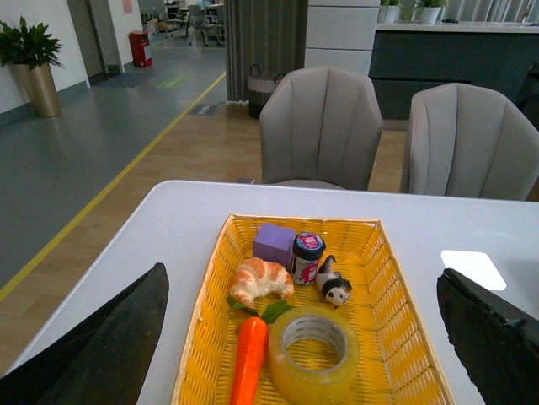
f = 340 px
the tape @ 313,355 offset above or below gripper aim (wrist camera): 32.4 cm down.
fingertips to the tape @ 313,355 along approach axis: 21.0 cm.
required lateral move for the tape @ 313,355: Right.
